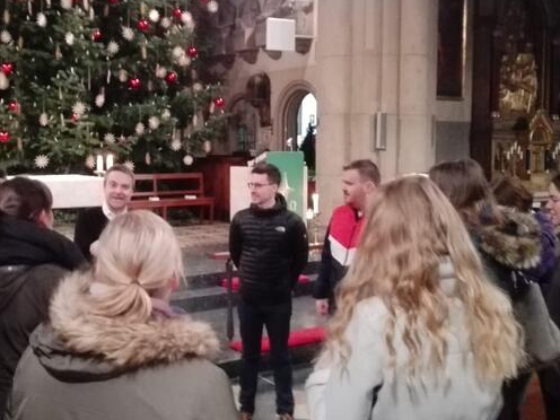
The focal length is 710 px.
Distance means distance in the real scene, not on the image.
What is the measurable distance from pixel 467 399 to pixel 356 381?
0.29 metres

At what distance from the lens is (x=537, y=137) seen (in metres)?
12.8

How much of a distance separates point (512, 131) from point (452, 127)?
1322mm

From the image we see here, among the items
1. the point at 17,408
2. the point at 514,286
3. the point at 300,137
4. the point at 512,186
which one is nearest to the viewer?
the point at 17,408

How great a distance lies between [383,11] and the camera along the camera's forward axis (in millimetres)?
9886

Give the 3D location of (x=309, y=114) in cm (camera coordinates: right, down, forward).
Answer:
(61, -197, 1457)

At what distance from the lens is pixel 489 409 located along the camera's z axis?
1822 mm

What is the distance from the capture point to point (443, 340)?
5.63 ft

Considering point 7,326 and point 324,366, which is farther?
point 7,326

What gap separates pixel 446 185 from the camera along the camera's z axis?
252 cm

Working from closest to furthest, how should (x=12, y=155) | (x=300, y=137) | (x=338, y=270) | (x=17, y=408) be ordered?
(x=17, y=408), (x=338, y=270), (x=12, y=155), (x=300, y=137)

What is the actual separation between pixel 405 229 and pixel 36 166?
9.35m

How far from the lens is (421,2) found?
9.86 metres

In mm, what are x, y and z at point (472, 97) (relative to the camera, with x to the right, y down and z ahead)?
(3231, -1897, 12094)

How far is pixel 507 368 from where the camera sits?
177 cm

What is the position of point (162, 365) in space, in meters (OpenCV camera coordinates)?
(-0.25, 0.33, 1.52)

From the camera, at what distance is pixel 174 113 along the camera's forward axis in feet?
36.9

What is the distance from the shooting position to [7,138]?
9.69m

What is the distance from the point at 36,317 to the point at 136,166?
30.8ft

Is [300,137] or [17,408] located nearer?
[17,408]

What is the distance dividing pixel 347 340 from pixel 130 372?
53 cm

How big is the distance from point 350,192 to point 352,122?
608 centimetres

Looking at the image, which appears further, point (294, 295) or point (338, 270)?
point (294, 295)
